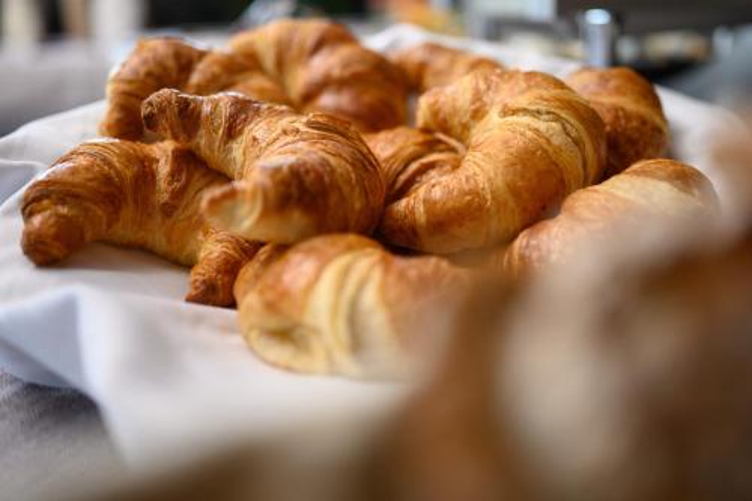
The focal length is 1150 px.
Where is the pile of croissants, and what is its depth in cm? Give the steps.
Location: (352, 182)
Opposite edges: (27, 188), (701, 176)
Apparent size = √((701 - 27)² + (188 - 176)²) = 674 px
True size ≈ 34.0 cm
Depth = focal length · true size / apparent size = 1150 · 34.0 / 674 = 58.0 cm
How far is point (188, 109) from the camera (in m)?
0.598
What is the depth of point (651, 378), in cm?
33.6
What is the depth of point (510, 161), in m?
0.577
